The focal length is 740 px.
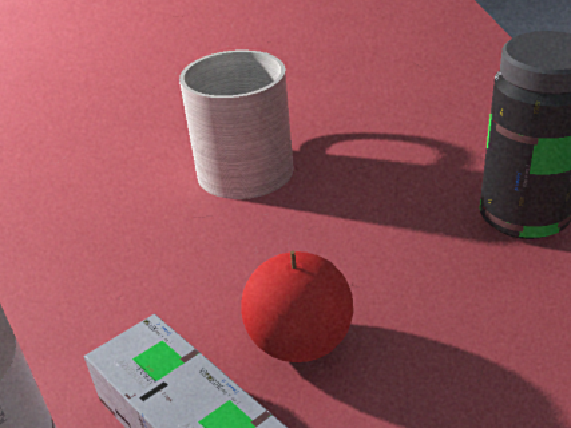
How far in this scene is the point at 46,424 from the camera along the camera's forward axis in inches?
11.53

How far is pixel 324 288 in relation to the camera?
1.251ft

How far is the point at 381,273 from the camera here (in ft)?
1.528

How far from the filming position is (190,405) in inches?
13.52

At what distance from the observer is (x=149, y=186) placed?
0.567m

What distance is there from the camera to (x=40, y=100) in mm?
697

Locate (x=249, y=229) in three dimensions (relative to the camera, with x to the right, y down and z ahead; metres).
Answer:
(-0.025, 0.011, 0.514)

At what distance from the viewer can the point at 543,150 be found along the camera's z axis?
0.436 metres

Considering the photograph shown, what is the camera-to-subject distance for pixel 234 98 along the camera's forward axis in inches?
19.61

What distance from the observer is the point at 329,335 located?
0.382 m

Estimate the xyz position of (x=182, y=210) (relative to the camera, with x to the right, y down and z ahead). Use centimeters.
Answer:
(-7.4, -0.2, 53.9)
